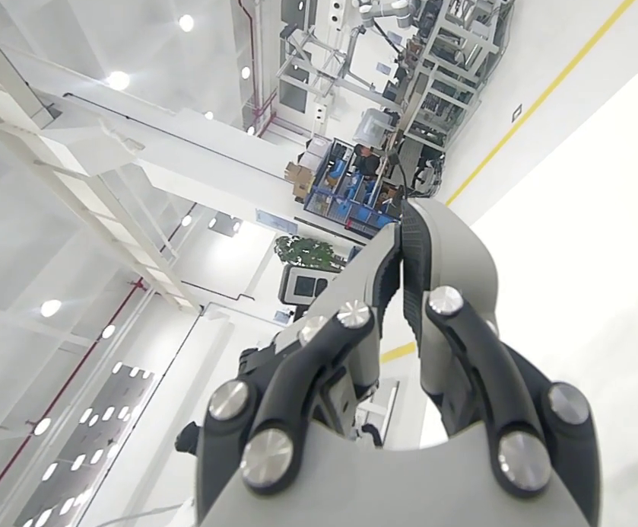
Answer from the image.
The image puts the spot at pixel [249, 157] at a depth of 15.7 feet.
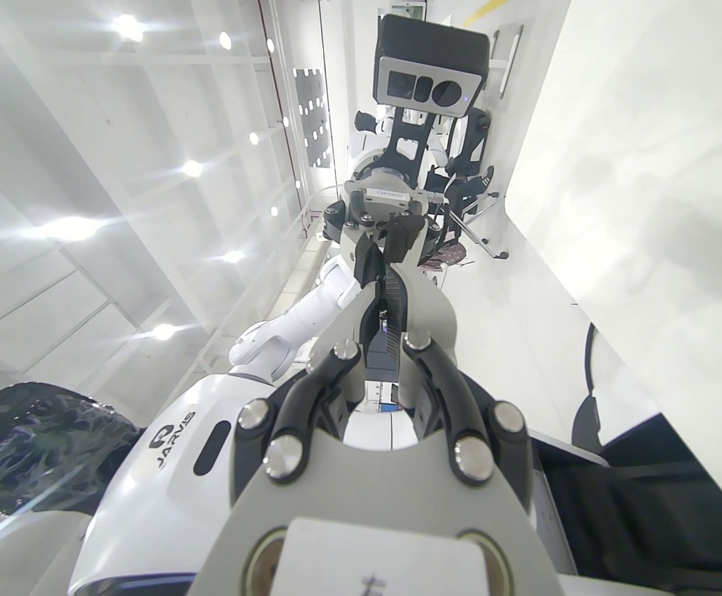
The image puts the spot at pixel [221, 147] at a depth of 16.1 feet.
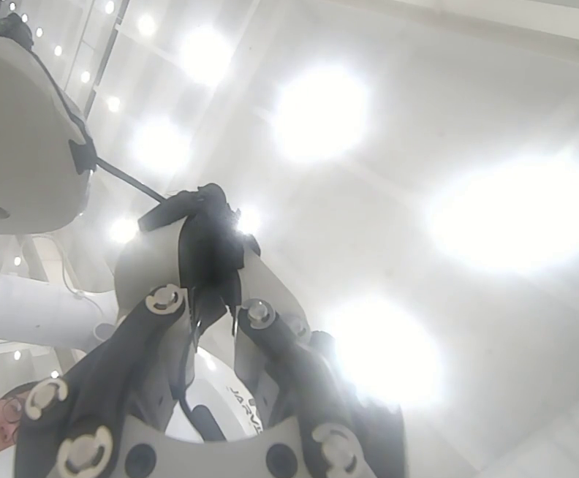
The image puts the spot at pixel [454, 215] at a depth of 16.1 feet.
